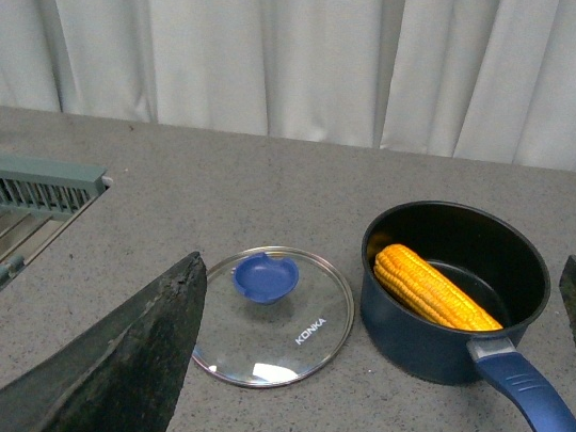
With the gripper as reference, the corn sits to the right.
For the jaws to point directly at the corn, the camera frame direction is down.
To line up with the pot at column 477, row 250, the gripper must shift right.
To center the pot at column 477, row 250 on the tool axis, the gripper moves 13.8 centimetres to the right and 22.0 centimetres down.
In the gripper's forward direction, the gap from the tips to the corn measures 22.9 centimetres.
